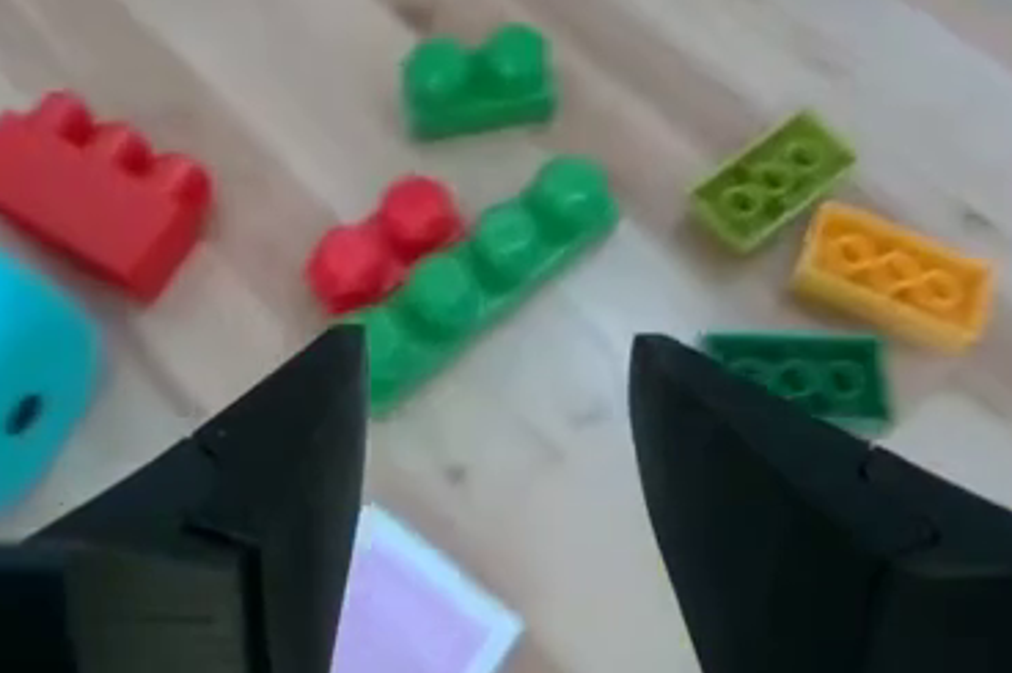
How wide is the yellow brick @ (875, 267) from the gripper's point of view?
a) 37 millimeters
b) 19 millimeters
a
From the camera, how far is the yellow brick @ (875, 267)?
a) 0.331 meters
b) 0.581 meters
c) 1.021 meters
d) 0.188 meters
a
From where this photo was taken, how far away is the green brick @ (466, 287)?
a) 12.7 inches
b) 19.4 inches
a
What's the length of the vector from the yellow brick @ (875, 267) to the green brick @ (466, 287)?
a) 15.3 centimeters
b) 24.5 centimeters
a
